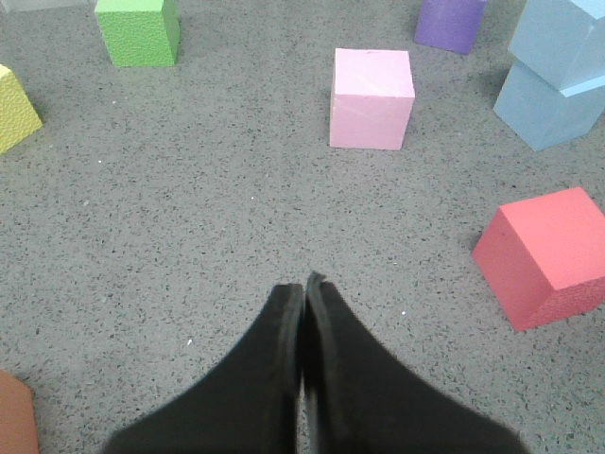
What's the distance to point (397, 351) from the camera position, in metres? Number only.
0.297
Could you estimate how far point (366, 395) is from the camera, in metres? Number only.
0.068
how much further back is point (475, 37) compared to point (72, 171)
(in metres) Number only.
0.125
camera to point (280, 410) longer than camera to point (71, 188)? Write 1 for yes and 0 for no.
0
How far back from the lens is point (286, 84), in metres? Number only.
0.457
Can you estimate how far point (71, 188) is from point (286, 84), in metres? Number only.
0.216
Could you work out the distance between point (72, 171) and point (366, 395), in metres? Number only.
0.378
